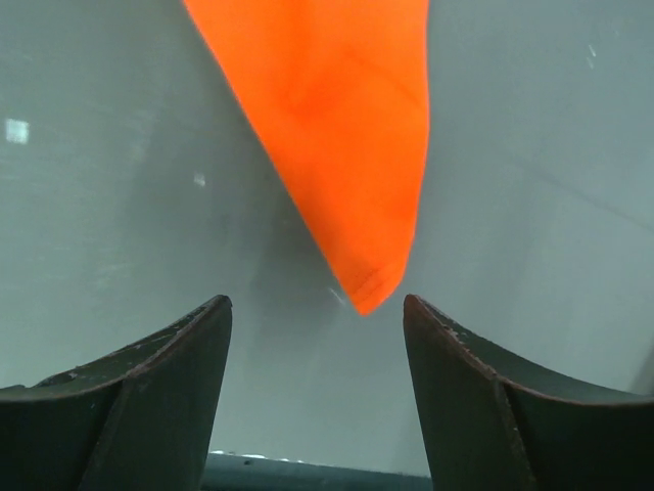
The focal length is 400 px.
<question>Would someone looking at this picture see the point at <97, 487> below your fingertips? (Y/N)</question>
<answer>Y.</answer>
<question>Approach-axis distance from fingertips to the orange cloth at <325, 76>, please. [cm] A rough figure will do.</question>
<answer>~7 cm.</answer>
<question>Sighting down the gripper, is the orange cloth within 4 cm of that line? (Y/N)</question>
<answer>N.</answer>
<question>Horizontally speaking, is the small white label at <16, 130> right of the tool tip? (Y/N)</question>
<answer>N.</answer>
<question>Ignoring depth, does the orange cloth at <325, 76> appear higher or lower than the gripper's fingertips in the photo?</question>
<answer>Higher.</answer>
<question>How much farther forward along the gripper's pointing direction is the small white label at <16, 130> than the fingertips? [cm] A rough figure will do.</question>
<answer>~4 cm.</answer>
